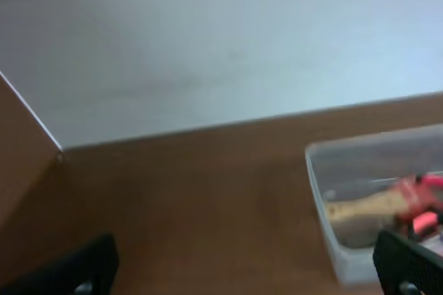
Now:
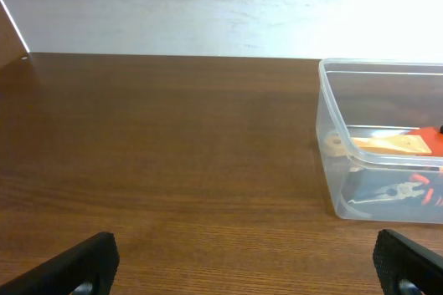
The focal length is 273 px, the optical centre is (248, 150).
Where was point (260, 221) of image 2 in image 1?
[281, 292]
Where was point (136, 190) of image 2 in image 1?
[181, 278]
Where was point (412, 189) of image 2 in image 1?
hidden
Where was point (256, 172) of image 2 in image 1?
[272, 246]
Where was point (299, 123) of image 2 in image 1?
[299, 189]
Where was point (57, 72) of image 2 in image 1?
[89, 166]
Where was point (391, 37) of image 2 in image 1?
[366, 86]
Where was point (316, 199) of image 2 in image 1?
[322, 264]
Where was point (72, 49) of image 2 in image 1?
[96, 140]
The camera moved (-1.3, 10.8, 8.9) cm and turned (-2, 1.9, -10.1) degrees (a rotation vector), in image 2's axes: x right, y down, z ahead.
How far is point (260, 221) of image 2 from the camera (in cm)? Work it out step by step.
Same point in image 1: (281, 292)
Lens distortion: small
Corrected for the turn = (281, 292) rotated by (2, -1.9, 10.1) degrees = (247, 283)
Shift in y = 283 - 221 = 62 px
Pixels from centre = 283 - 150 = 133 px
Depth = (focal length * move down - pixels from centre * move ahead) / shift = (273 * 10.8 - 133 * 8.9) / 62 = (2948.4 - 1183.7) / 62 = 1764.7 / 62 = 28.5 cm
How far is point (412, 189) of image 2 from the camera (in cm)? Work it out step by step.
Same point in image 1: hidden, so can't triangulate
Estimated depth ≈ 23.0 cm
